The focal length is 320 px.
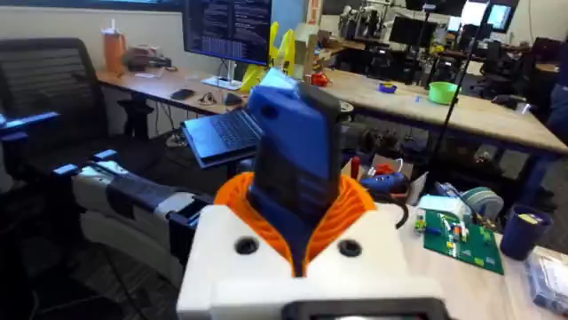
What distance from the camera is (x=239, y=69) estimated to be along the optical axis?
7.169 ft

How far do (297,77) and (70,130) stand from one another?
146.7 centimetres

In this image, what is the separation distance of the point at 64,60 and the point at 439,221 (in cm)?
199.5

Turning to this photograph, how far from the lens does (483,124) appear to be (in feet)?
6.672

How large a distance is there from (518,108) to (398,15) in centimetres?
305.0

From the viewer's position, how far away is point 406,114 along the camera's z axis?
2.058 m

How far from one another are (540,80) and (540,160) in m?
3.908

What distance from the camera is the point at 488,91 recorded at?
592.1 centimetres

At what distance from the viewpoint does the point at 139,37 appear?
2448 mm

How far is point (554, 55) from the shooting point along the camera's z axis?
17.950 feet

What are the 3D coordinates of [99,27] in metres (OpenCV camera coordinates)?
(-1.249, -0.850, 2.152)

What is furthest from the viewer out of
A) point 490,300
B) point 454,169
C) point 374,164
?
point 454,169

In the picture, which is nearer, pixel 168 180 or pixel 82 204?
pixel 82 204

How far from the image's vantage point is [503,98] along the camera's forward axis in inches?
102.46

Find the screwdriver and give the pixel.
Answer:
(293,152)

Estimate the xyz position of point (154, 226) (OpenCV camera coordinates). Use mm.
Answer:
(-170, 91, 415)

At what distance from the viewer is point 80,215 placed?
48.4cm

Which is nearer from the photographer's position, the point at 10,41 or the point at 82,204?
the point at 82,204
